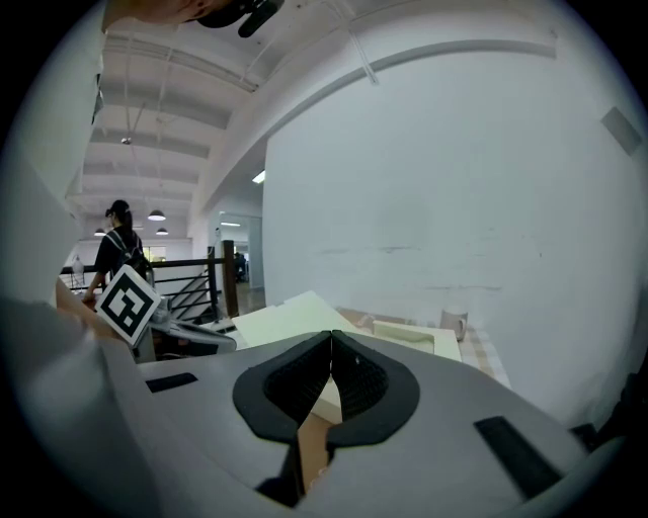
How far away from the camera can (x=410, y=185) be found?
52.5cm

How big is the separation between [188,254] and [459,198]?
633.3 centimetres

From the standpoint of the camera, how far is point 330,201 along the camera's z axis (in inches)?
30.02

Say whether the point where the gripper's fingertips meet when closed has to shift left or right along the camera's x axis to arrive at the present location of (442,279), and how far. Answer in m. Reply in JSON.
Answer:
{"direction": "right", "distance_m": 0.414}

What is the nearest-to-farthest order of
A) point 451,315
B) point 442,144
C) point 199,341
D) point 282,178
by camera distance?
point 199,341, point 451,315, point 442,144, point 282,178

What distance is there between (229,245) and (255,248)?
3178 millimetres

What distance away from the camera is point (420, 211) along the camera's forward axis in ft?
1.678

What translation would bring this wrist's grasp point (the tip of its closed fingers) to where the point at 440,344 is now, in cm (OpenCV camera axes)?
(26.7, 14.8, 17.4)

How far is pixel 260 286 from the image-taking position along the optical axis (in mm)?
5040

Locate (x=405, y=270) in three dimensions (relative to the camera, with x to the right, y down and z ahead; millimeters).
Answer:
(296, 49, 555)

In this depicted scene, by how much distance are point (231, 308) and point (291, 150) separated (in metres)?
2.164

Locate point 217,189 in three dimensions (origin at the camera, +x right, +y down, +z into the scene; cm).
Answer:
(-186.3, -114.1, 210.2)

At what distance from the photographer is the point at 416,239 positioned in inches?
20.73

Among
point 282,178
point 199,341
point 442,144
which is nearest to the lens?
point 199,341

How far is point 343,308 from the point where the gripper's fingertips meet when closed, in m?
0.662

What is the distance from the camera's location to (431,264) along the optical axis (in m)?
0.495

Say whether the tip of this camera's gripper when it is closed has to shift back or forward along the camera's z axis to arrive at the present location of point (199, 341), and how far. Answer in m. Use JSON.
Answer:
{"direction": "forward", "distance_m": 0.039}

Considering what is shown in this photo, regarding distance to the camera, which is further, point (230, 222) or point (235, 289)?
point (230, 222)

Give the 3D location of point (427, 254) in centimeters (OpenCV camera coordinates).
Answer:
(36.1, -1.3, 50.4)

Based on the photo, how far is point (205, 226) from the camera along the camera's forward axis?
3.513 meters

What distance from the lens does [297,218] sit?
91.9 cm

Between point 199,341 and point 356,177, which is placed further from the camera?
point 356,177

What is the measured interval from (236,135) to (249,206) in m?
3.014

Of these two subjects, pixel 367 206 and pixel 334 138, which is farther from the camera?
pixel 334 138

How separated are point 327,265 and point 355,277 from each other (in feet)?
0.559

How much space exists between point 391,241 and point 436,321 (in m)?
0.356

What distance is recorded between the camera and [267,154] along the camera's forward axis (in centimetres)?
116.2
